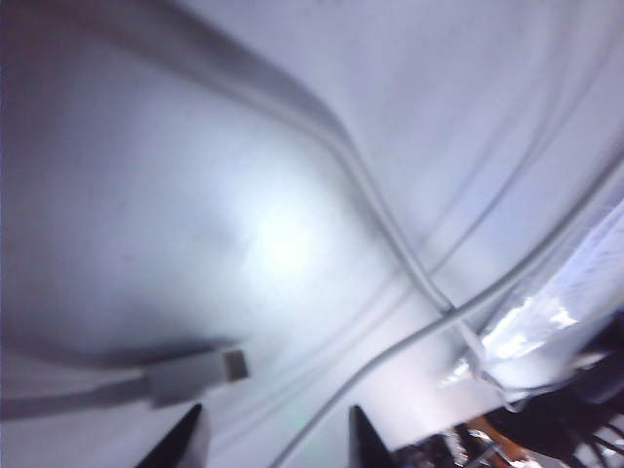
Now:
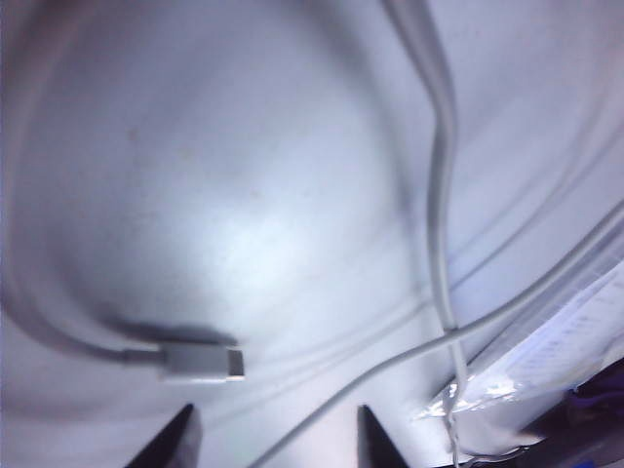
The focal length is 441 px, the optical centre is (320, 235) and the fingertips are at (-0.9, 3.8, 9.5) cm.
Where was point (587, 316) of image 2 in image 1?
[608, 250]
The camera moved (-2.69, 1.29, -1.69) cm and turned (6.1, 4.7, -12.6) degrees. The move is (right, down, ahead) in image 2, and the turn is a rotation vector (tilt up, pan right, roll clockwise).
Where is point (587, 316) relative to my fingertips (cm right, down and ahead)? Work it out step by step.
In image 1: (608, 250)
Lens distortion: small
With the camera's turn undone = (608, 250) rotated by (-6.1, -4.7, 12.6) degrees = (549, 352)
Shift in x = 549 - 587 = -38 px
Pixels from centre = 549 - 320 = 229 px
Depth = (focal length * move right - pixels from centre * move ahead) / shift = (441 * (-2.69) - 229 * (-1.69)) / (-38) = (-1186.29 - (-387.01)) / (-38) = -799.28 / (-38) = 21.0 cm
Right of the camera = (x - centre x) * depth / focal length = (587 - 320) * 21.0 / 441 = 12.7 cm
Down from the camera = (y - centre y) * depth / focal length = (316 - 235) * 21.0 / 441 = 3.9 cm
From the fingertips = (right, down, depth) - fingertips = (12.7, 3.9, 21.0) - (-0.9, 3.8, 9.5) = (13.6, 0.1, 11.5) cm
Between the fingers? no
